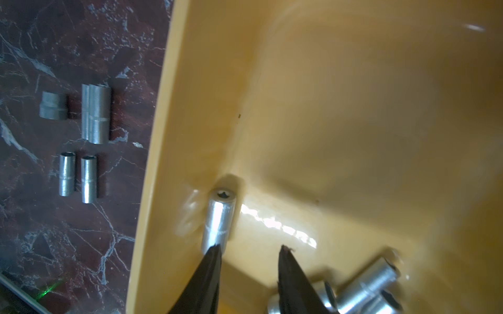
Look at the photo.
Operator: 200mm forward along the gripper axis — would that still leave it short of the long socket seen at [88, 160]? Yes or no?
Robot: no
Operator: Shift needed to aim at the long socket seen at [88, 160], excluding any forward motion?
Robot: 155mm left; 7mm up
